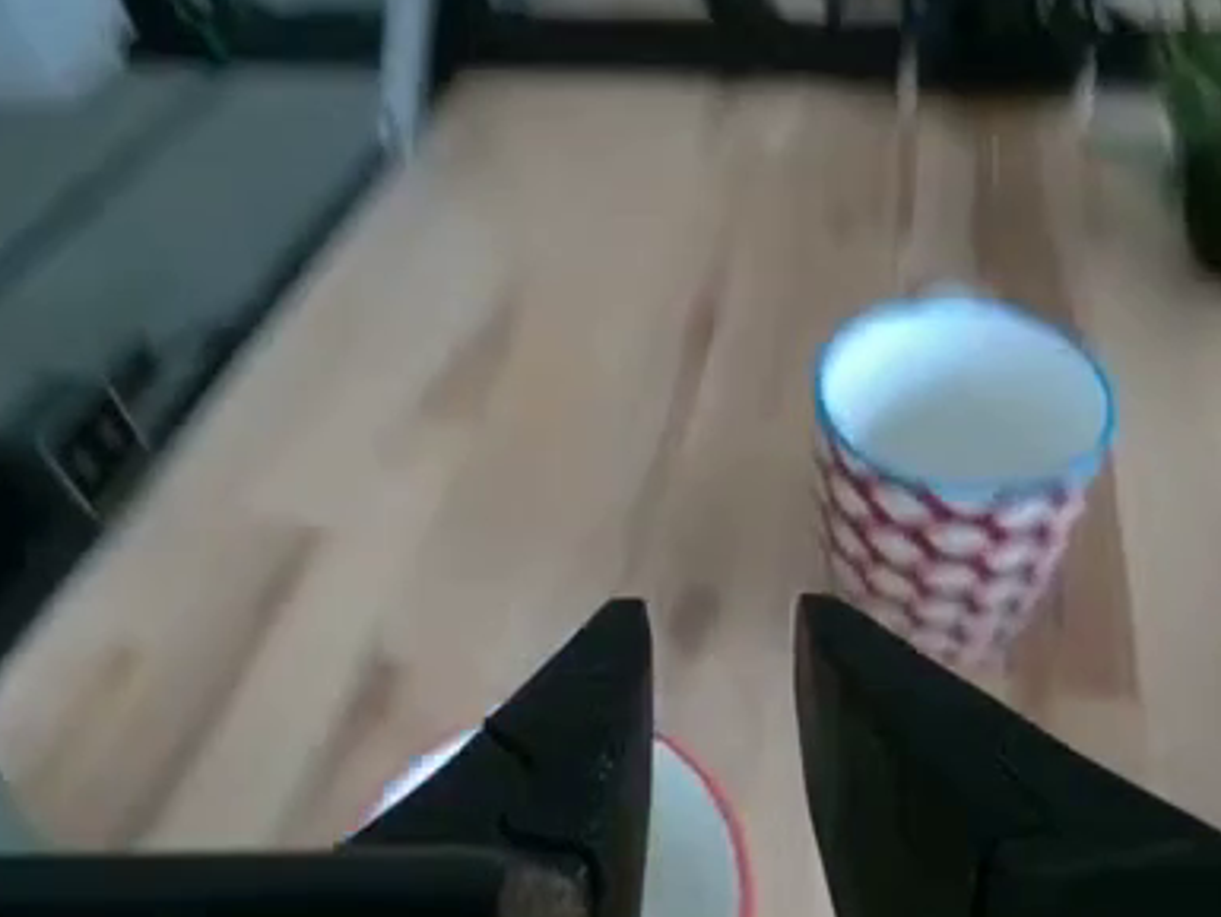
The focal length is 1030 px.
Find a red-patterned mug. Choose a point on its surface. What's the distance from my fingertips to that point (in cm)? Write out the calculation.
Where the fingertips would meet: at (729, 643), depth ≈ 10.9 cm
Red-patterned mug: at (962, 388), depth ≈ 33.3 cm
Ahead = object depth - fingertip depth = 33.3 - 10.9 = 22.4 cm
Right of the fingertips ≈ 9.7 cm
Down from the fingertips ≈ -4.4 cm
Distance = √(ahead² + right² + down²) = √(22.4² + 9.7² + (-4.4)²) = 24.8 cm
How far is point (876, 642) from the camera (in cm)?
9.3
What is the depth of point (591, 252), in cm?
55.5
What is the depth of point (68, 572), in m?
0.414
